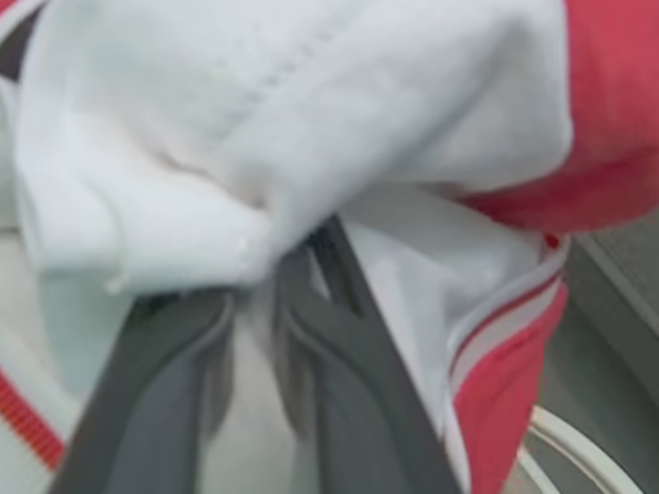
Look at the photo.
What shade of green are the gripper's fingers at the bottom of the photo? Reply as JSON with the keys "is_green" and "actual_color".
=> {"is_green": false, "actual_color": "dark grey"}
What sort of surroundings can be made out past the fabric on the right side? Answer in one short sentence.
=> There is a plain grey surface with a darker grey band running across it, but the wider setting isn't clear.
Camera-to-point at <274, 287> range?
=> 8.4 cm
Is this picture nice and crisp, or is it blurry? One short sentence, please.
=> It's rather blurry, with soft edges and little fine detail.
